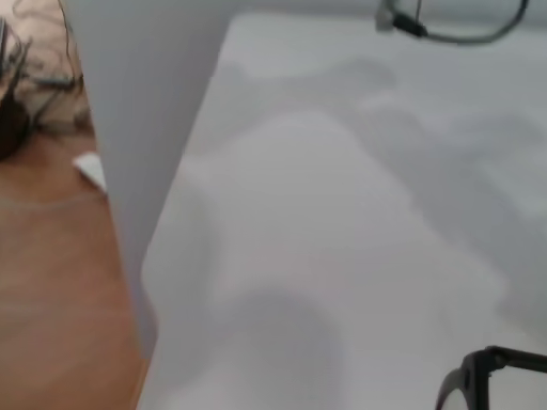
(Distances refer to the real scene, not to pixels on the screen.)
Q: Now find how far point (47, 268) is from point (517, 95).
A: I'd say 90 centimetres.
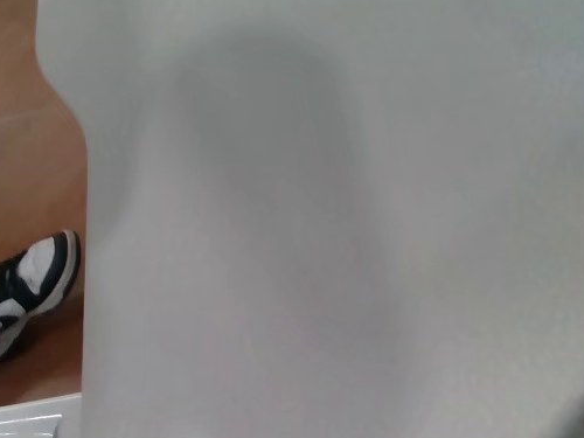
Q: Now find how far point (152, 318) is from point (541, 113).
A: I'd say 16 centimetres.
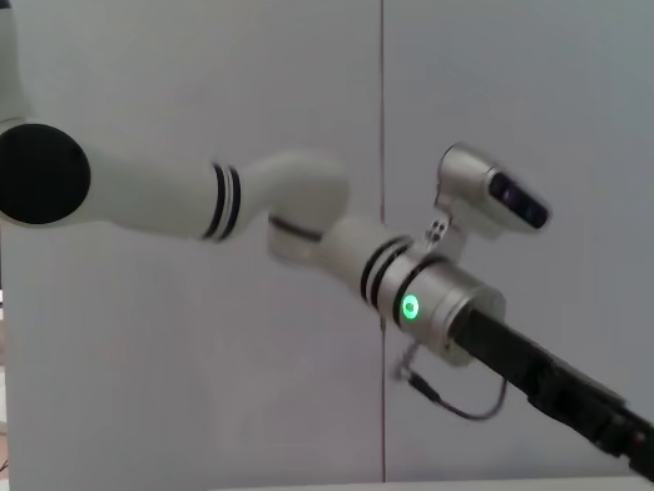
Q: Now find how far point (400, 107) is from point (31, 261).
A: I'd say 39 centimetres.
